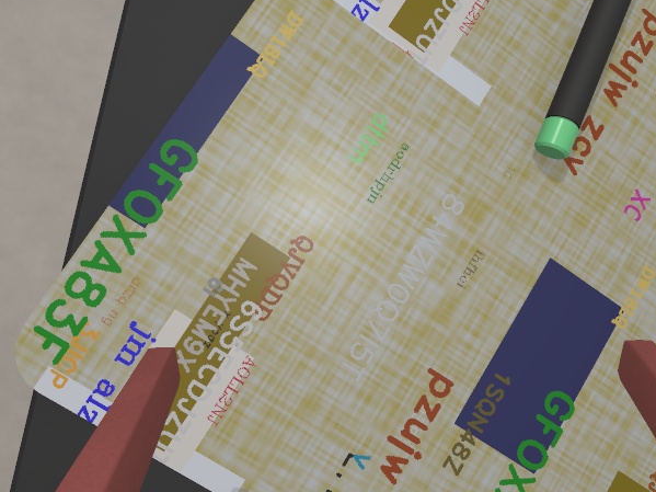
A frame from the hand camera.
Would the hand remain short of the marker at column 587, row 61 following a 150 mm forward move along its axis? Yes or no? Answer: no
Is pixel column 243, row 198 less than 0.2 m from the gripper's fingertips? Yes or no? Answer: yes
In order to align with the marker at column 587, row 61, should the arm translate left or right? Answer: right
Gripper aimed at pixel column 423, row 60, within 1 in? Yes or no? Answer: no
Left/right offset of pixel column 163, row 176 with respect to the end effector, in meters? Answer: left by 0.08 m
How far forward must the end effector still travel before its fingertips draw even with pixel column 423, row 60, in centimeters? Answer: 11 cm
